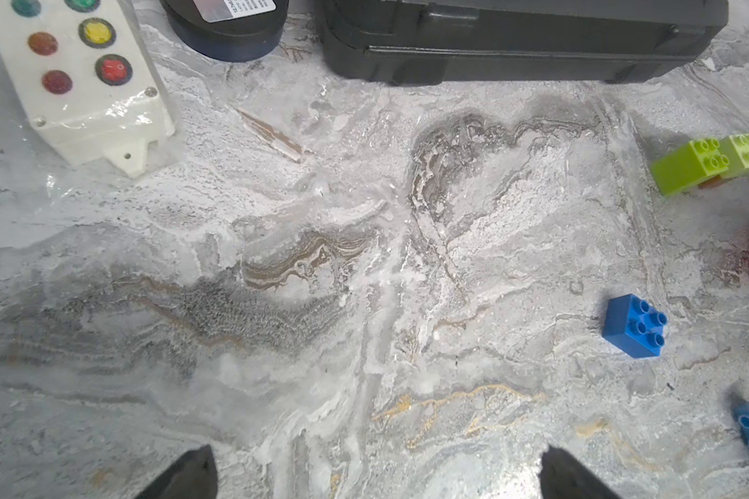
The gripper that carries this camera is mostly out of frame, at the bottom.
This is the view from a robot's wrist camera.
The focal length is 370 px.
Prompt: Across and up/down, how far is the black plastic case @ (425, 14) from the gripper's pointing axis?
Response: 2.8 centimeters to the right and 11.1 centimeters up

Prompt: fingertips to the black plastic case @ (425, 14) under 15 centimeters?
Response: no

